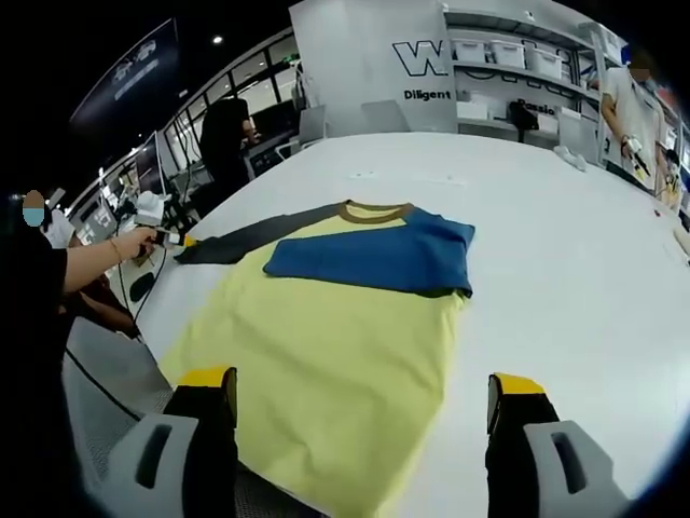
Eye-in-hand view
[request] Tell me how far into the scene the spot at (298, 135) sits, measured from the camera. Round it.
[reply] ~86 inches
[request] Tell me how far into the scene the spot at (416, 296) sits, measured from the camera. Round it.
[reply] ~10 inches
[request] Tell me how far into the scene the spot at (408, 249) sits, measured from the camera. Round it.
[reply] ~12 inches
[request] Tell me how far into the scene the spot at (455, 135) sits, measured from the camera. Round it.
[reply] ~32 inches
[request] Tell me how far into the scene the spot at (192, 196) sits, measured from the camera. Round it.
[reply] ~82 inches
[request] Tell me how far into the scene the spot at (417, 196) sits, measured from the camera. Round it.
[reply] ~16 inches
